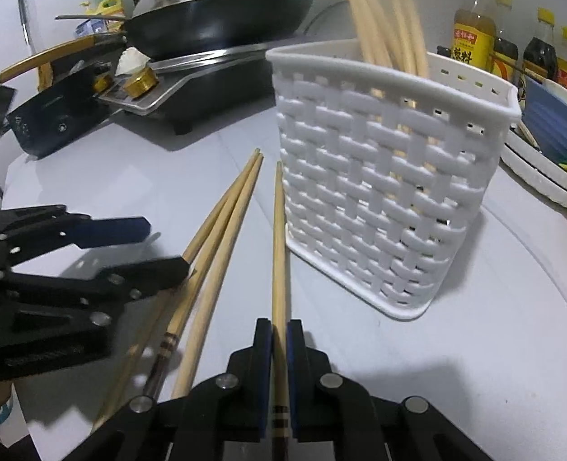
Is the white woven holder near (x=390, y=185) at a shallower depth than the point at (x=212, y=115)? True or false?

true

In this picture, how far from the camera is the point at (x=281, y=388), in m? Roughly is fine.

0.11 meters

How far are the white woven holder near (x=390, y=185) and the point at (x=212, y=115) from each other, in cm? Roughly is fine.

31 centimeters

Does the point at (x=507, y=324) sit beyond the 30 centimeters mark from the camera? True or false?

false

